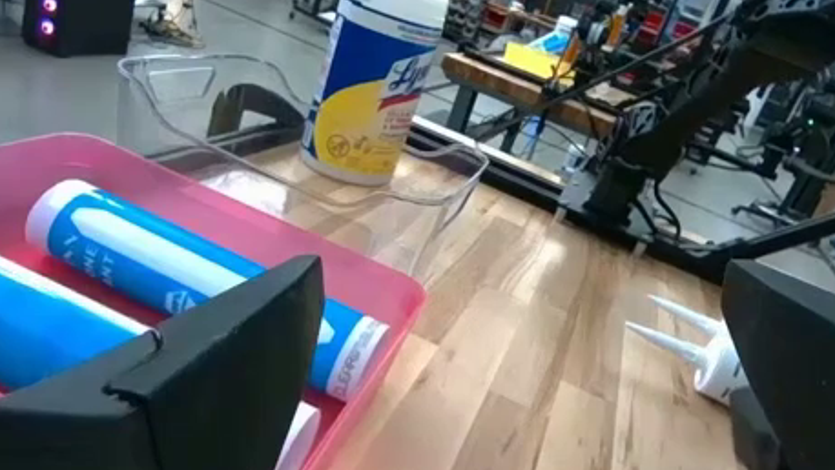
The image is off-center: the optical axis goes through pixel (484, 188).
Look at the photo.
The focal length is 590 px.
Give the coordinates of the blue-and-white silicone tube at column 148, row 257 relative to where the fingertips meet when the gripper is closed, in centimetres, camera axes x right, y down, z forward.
(-19.9, 2.1, 22.1)
